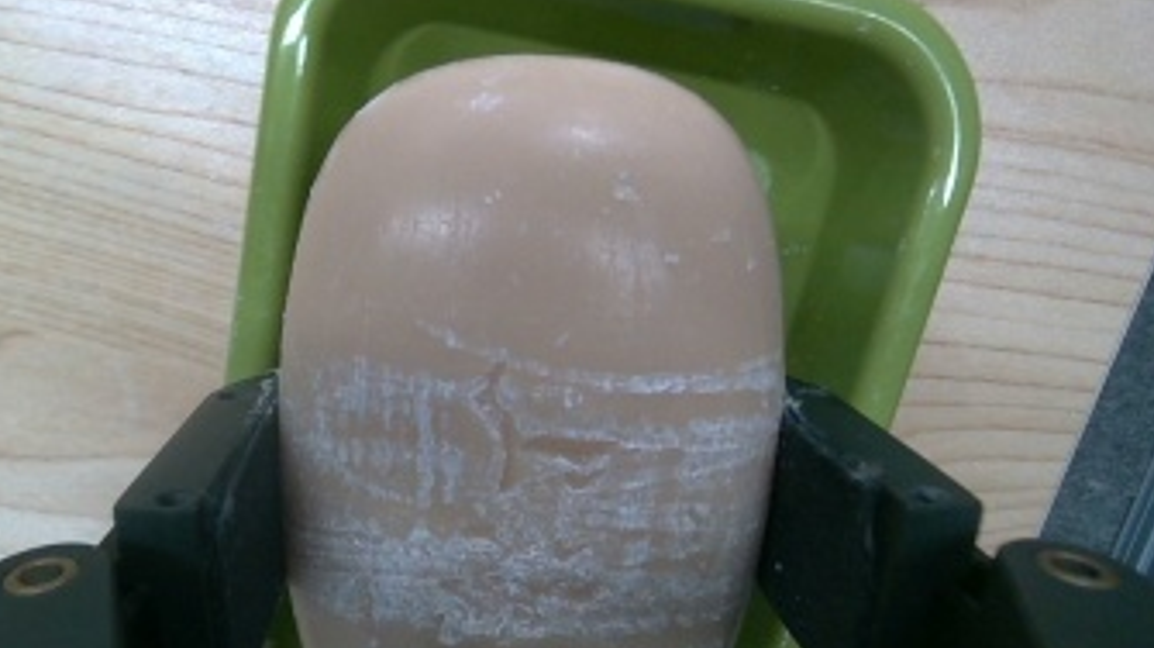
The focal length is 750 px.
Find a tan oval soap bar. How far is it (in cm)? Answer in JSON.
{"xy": [528, 370], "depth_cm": 7.1}
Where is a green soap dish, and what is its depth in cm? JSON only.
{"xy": [828, 67], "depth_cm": 10.8}
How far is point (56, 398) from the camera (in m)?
0.144
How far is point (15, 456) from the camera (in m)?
0.147
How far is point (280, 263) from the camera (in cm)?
10.5
